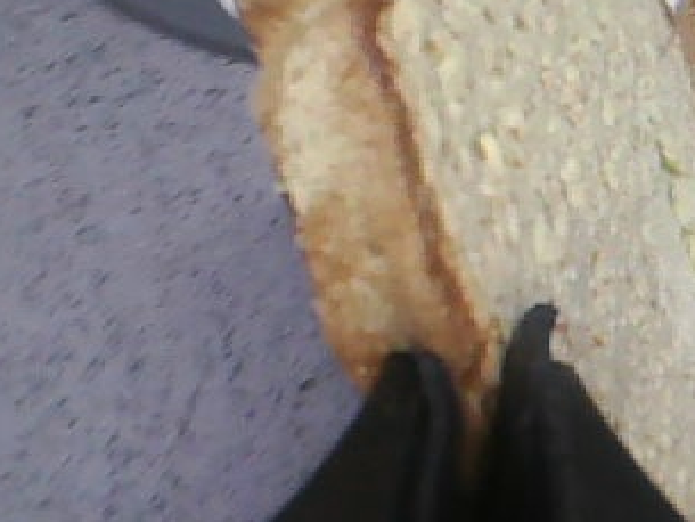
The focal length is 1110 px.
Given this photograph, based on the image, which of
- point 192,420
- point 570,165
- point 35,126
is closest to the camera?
point 570,165

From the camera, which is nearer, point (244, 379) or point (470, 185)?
point (470, 185)

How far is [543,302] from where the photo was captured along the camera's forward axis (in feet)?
0.401

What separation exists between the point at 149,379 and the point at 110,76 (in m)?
0.102

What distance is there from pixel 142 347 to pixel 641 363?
202mm

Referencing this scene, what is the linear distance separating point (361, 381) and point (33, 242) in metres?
0.239

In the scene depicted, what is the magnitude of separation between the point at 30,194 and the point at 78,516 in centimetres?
9.6

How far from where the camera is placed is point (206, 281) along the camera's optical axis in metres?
0.332

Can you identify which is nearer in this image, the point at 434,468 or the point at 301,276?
the point at 434,468

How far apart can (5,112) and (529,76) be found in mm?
258

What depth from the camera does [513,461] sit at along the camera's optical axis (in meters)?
0.101

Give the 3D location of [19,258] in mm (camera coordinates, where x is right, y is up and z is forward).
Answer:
(-92, 1, 334)

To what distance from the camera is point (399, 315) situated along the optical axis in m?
0.111

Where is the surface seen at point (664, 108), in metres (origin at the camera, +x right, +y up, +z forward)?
(0.050, 0.024, 0.170)

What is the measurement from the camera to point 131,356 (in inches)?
12.66

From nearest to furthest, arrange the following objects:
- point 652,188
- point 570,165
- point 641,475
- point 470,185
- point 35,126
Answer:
1. point 641,475
2. point 470,185
3. point 570,165
4. point 652,188
5. point 35,126

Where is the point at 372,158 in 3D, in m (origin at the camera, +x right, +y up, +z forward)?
(0.002, 0.010, 0.107)

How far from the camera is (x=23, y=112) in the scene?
355mm

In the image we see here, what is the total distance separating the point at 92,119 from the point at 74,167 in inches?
0.68

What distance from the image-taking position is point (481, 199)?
0.115 m

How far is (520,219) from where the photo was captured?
122mm

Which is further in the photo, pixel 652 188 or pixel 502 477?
pixel 652 188

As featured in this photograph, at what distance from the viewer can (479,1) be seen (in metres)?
0.122
